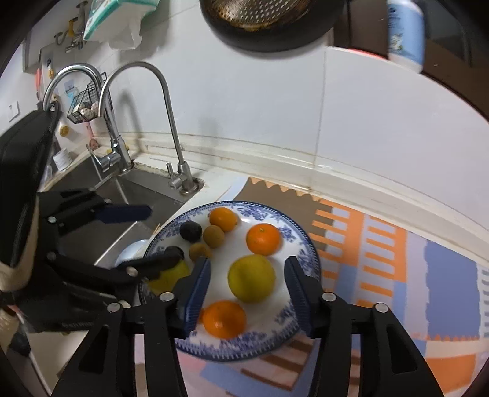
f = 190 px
[request] Could you tell me the width of the yellow-green fruit (millimeters)?
[reply] 45
[request] Which is farther away in this picture, the patterned orange-and-blue mat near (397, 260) or the yellow-green fruit?
[reply] patterned orange-and-blue mat
[request] Which would the camera see as farther away: the blue-and-white plate or the steel sink?
[reply] steel sink
[request] Estimate, in the real 3D scene, the distance from the steel sink near (101, 189) to the blue-and-white plate near (305, 244). Answer in millimeters.
[reply] 522
